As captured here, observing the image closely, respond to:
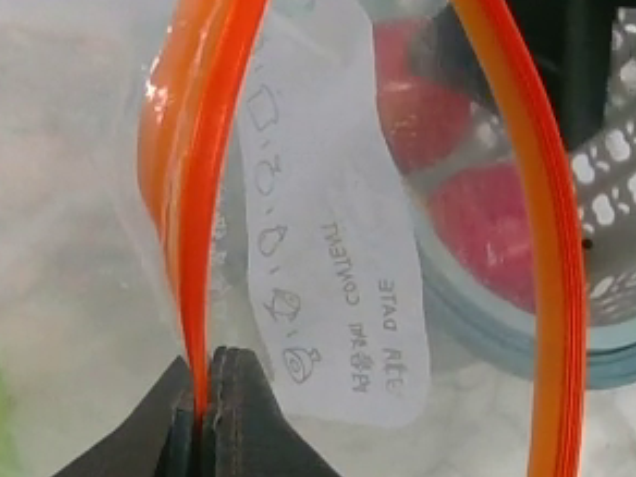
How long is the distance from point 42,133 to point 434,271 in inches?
8.06

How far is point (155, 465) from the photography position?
0.296 feet

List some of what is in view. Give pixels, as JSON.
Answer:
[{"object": "zipper strip", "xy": [229, 55]}]

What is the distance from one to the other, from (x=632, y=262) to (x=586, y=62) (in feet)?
0.579

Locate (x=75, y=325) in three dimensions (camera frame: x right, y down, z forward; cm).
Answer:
(-10.1, 3.6, 34.6)

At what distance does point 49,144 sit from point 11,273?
5.9 centimetres

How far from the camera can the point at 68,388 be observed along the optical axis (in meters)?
0.341

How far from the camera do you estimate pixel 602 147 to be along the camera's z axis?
0.408 metres

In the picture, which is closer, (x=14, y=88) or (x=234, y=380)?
(x=234, y=380)

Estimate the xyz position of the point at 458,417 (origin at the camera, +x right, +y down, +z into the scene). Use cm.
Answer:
(6.9, 8.9, 42.8)

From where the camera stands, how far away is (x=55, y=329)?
34.6 centimetres

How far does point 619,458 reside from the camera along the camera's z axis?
45.7 centimetres

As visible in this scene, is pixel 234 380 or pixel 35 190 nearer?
pixel 234 380

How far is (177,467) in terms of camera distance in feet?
0.300

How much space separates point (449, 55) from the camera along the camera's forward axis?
29.2cm

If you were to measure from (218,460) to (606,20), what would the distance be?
187 mm

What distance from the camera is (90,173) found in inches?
14.20
